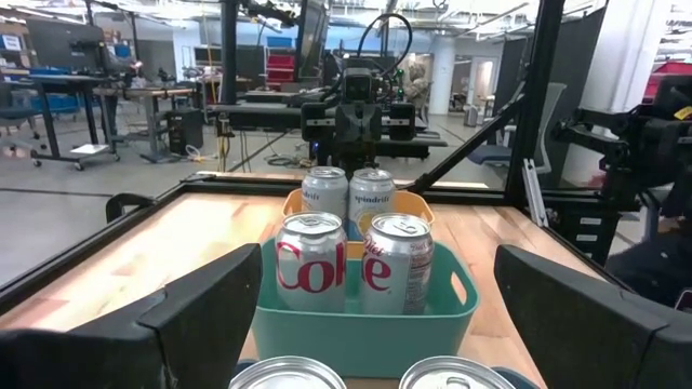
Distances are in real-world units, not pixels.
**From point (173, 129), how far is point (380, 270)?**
469 centimeters

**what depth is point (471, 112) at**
415 centimeters

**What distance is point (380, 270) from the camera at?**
31 centimeters

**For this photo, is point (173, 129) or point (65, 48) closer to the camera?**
Point (65, 48)

